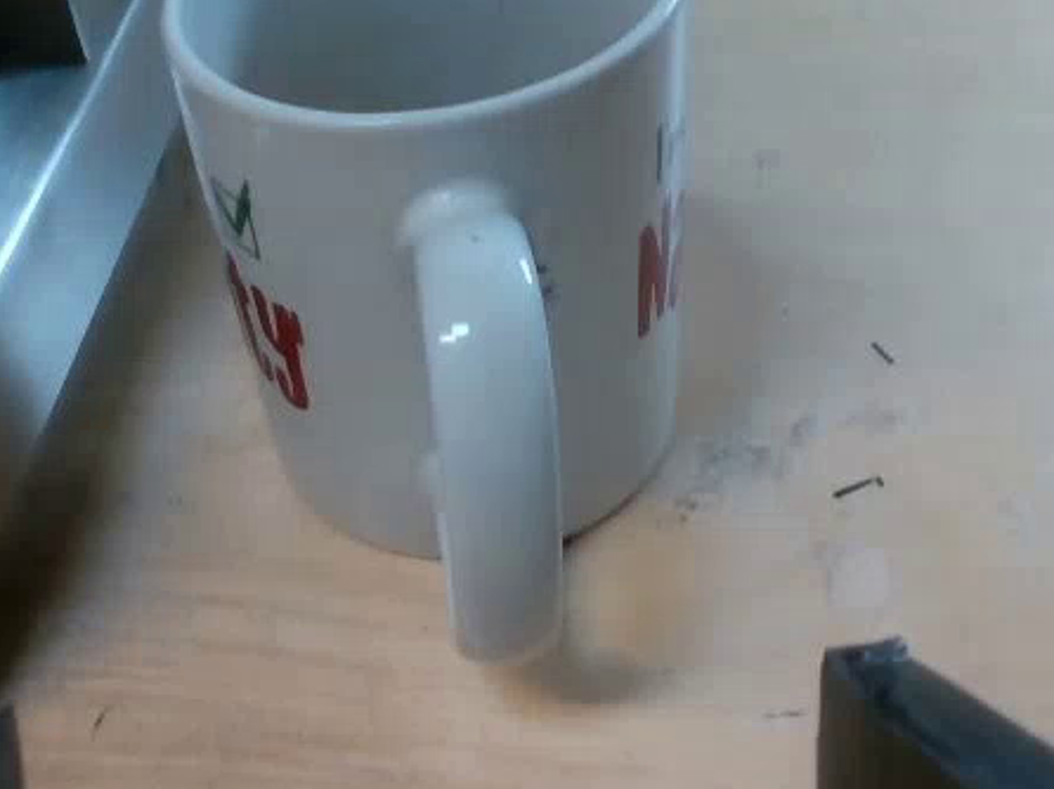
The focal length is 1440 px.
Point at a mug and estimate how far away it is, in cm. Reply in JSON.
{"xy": [428, 57], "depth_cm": 27.1}
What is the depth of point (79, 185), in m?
0.291
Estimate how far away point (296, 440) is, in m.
0.262
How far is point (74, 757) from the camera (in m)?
0.249
